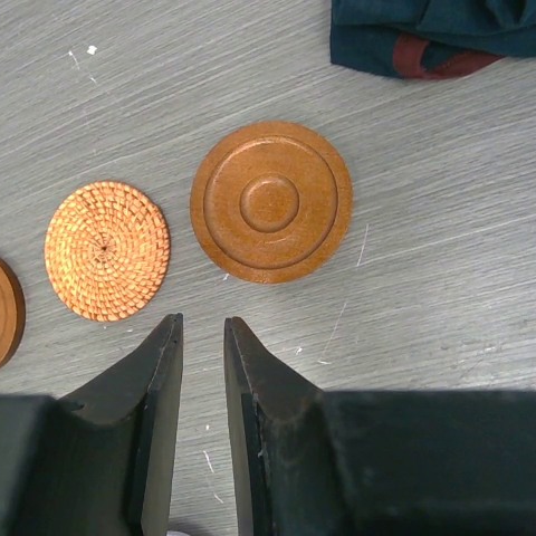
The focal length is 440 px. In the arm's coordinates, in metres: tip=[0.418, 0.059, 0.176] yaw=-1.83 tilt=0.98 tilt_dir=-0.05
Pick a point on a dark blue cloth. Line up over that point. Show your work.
Dark blue cloth: pixel (438, 28)
Going straight down, the gripper lands at: (273, 316)
Gap right in the picture ≈ 0.098 m
Gap up in the picture ≈ 0.153 m
Picture right, in the arm's axes = (cos(yaw), sin(yaw)) = (cos(-1.83), sin(-1.83)) = (-0.256, -0.967)
Picture up, in the arm's axes = (-sin(yaw), cos(yaw)) = (0.967, -0.256)
Move = gap right × picture right + gap up × picture up = 0.098 × (-0.256, -0.967) + 0.153 × (0.967, -0.256) = (0.123, -0.134) m
New position = tip + move = (0.418, 0.059) + (0.123, -0.134) = (0.541, -0.075) m
Length of the move = √(0.123² + (-0.134)²) = 0.182 m
Lined up to begin with (within 0.02 m)? 0.182 ≥ 0.02, so no
